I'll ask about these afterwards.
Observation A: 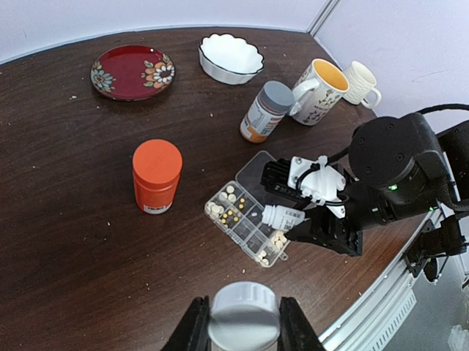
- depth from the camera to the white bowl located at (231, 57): 496 mm
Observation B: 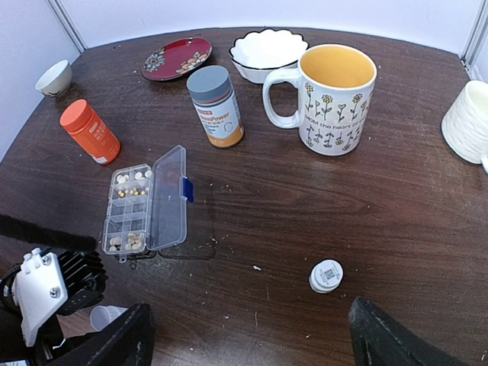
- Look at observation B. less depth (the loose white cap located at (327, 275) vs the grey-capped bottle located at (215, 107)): The loose white cap
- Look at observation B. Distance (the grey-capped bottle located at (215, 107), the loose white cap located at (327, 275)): 217 mm
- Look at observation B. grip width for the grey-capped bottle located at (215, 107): 50 mm
